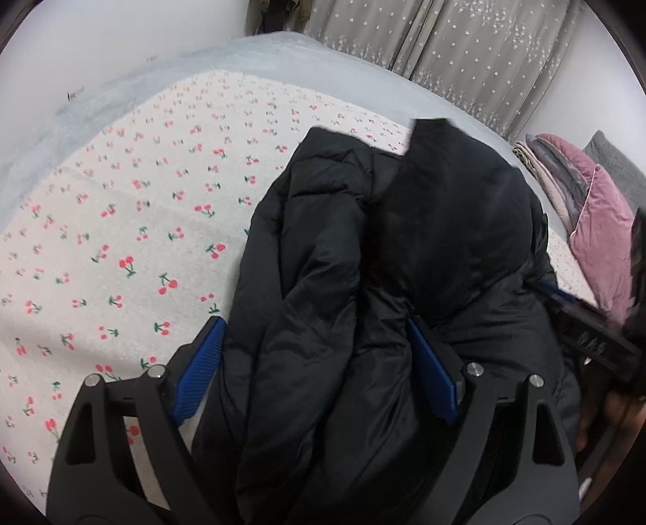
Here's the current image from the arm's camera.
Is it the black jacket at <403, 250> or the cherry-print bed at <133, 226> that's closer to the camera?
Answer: the black jacket
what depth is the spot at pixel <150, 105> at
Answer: 10.6 in
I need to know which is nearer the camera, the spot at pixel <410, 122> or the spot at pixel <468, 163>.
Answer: the spot at pixel <468, 163>
